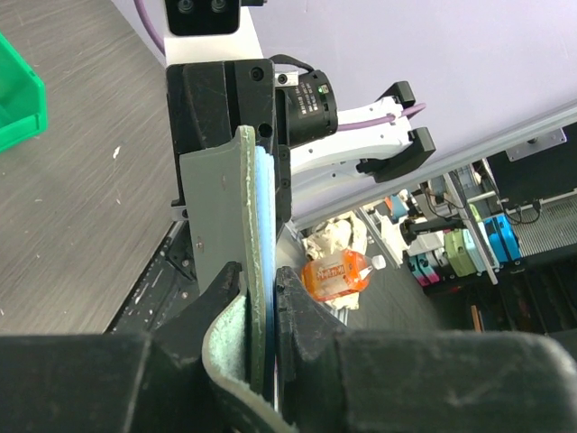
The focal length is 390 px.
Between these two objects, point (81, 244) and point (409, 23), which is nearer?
point (81, 244)

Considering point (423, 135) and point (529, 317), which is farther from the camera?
point (529, 317)

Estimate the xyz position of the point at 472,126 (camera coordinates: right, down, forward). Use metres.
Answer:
(0.384, -0.187, 0.839)

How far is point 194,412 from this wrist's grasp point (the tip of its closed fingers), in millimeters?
93

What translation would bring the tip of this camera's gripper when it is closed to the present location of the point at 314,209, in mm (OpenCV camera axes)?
(79, -37, 888)

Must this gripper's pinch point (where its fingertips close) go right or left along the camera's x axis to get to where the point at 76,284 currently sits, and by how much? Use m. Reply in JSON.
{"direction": "left", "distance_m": 0.266}

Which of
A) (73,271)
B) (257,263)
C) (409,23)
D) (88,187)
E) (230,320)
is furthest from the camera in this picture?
(409,23)

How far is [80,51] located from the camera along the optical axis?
25.19 inches

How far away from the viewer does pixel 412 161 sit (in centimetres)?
48.1

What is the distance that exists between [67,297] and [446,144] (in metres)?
0.783

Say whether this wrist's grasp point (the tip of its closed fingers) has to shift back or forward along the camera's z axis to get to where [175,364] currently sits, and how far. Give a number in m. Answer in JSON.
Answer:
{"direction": "back", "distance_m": 0.105}

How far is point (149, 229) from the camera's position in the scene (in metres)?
0.631

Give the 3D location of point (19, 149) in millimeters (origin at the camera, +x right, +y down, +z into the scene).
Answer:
(-356, -89, 489)

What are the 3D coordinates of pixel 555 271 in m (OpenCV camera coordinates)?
(3.117, 0.639, 4.732)

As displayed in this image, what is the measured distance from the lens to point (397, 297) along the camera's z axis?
4493 mm

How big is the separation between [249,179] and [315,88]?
0.716ft

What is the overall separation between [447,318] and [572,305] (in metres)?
1.766

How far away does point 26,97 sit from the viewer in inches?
18.55

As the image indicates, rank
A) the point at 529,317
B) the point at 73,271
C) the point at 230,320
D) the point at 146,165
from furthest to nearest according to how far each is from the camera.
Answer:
the point at 529,317 → the point at 146,165 → the point at 73,271 → the point at 230,320

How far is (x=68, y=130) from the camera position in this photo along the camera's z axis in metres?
0.566

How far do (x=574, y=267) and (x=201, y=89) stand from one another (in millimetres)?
5525

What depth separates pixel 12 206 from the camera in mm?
457

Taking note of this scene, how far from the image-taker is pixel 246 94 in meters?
0.212

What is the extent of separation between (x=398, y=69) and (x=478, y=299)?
524.5 cm

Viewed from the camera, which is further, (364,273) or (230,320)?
(364,273)

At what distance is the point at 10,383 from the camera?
1.17 inches

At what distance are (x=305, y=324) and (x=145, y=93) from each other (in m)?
0.766
